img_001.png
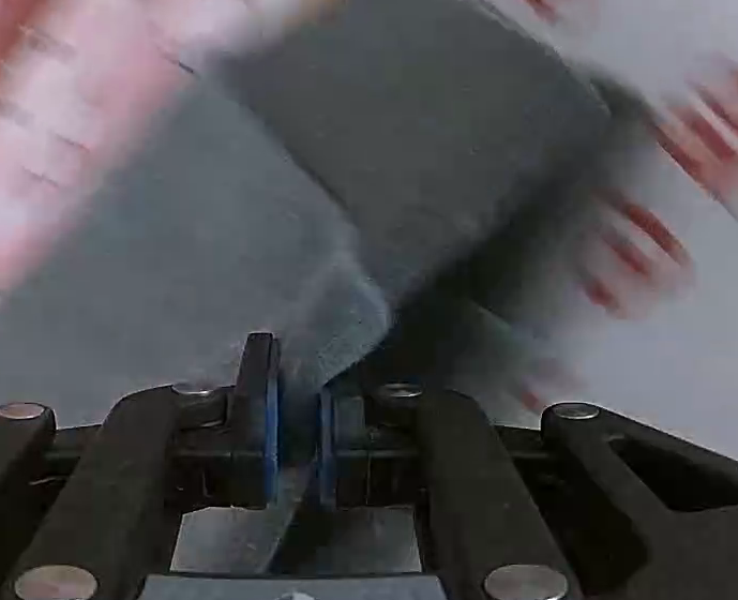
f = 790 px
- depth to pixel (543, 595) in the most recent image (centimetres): 6
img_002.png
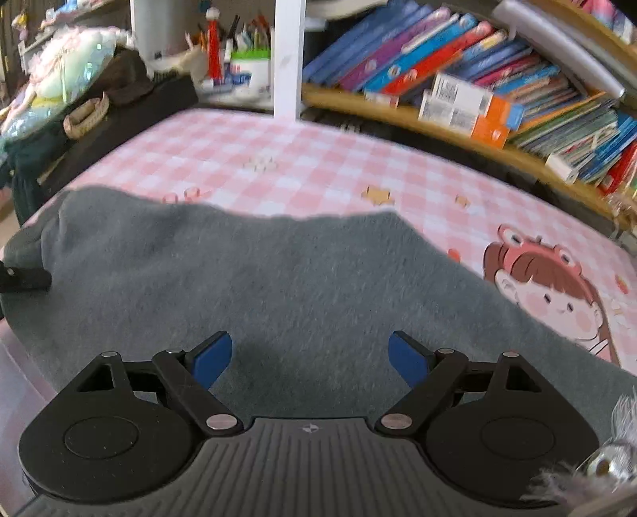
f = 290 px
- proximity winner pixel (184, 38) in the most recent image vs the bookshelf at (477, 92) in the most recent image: bookshelf at (477, 92) in the most recent image
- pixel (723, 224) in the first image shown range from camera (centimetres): 17
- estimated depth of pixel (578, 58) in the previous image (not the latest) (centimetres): 19
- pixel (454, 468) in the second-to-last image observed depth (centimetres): 8
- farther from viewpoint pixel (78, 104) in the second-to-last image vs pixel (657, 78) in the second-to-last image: pixel (78, 104) in the second-to-last image
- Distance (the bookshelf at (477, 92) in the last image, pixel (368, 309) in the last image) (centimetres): 37
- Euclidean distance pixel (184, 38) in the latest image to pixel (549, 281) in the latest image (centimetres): 89
